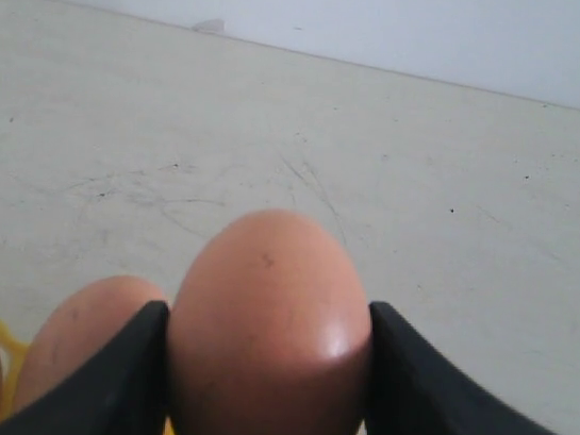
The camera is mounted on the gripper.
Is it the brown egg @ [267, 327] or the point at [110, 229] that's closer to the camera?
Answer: The brown egg @ [267, 327]
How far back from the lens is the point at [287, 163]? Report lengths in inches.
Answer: Approx. 10.8 in
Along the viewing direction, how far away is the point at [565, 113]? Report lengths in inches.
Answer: Approx. 13.0 in
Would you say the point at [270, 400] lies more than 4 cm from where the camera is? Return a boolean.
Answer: True
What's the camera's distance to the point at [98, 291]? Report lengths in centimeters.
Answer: Approx. 14.6 cm
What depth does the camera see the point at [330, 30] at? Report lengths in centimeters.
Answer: Approx. 31.9 cm
